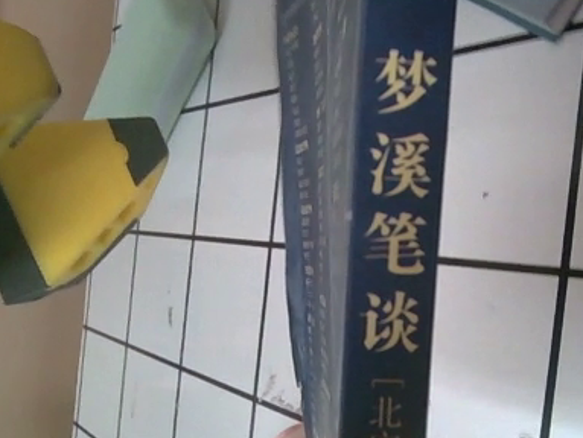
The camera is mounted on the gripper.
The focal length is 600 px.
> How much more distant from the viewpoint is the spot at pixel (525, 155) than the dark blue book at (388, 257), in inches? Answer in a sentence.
The difference in camera distance, the spot at pixel (525, 155) minus the dark blue book at (388, 257), is 7.8 inches.
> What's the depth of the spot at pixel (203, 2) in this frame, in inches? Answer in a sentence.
The distance between the lens and the spot at pixel (203, 2) is 19.5 inches.
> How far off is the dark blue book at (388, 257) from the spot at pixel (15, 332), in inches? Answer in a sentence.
Measured point to point, the spot at pixel (15, 332) and the dark blue book at (388, 257) are 25.6 inches apart.
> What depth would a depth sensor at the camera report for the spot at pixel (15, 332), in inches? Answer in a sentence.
Measured from the camera, the spot at pixel (15, 332) is 24.7 inches away.
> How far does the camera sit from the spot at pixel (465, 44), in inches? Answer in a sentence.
In camera coordinates, the spot at pixel (465, 44) has a depth of 11.3 inches.
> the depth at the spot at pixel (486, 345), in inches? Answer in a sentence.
As far as I can tell, the spot at pixel (486, 345) is 10.0 inches from the camera.
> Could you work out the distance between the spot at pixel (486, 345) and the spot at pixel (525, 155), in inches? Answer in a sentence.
The Euclidean distance from the spot at pixel (486, 345) to the spot at pixel (525, 155) measures 3.3 inches.
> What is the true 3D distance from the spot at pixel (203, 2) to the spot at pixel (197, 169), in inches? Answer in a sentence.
In the real scene, the spot at pixel (203, 2) and the spot at pixel (197, 169) are separated by 5.2 inches, point to point.
